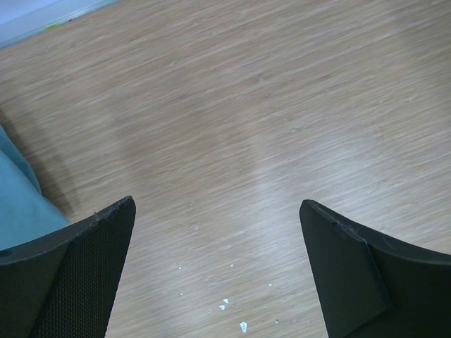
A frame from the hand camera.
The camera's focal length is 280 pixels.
### Could you work out how far sideways the hand must move to line up with the light-blue garment at column 29, row 217? Answer in mm.
226 mm to the left

### how far forward must the claw go to be level with the light-blue garment at column 29, row 217
Answer in mm.
Roughly 82 mm

